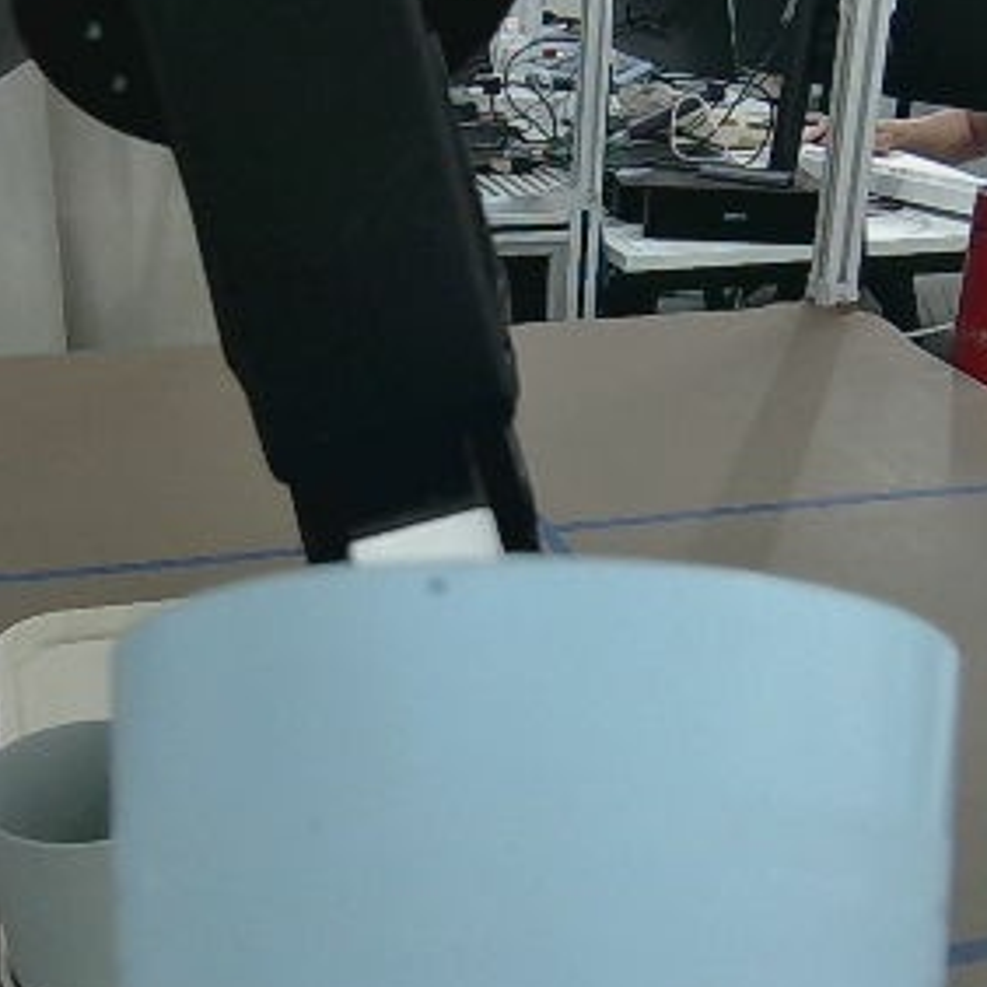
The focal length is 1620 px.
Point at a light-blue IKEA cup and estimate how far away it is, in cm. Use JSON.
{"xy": [530, 869], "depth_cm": 11.7}
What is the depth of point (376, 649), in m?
0.120
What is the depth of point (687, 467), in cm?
104.4
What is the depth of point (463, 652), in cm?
11.8
